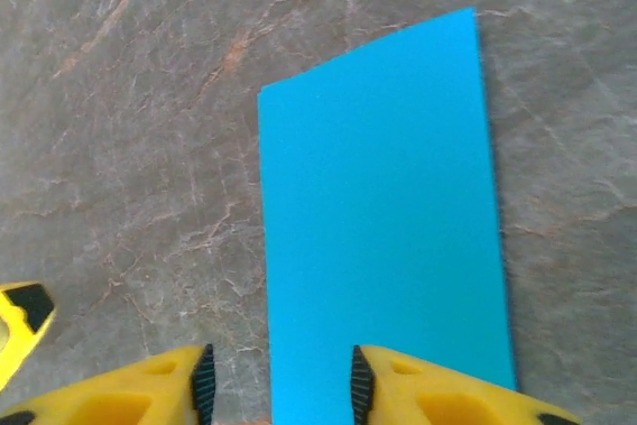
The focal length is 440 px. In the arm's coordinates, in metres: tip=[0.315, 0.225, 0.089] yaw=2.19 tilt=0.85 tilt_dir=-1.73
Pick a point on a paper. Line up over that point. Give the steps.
Paper: at (379, 229)
Spot straight below the gripper: (416, 322)
Gap right in the image: about -0.013 m
Gap up in the image: about 0.032 m
Image right, in the arm's axes = (cos(yaw), sin(yaw)) = (cos(2.19), sin(2.19)) = (-0.580, 0.814)
Image up, in the arm's axes = (-sin(yaw), cos(yaw)) = (-0.814, -0.580)
Move = gap right * image right + gap up * image up = -0.013 * (-0.580, 0.814) + 0.032 * (-0.814, -0.580) = (-0.019, -0.029) m
New position = tip + move = (0.315, 0.225) + (-0.019, -0.029) = (0.296, 0.196) m
Distance to move = sqrt((-0.019)^2 + (-0.029)^2) = 0.035 m
Lined up to begin with (within 0.02 m)? 0.035 >= 0.02, so no
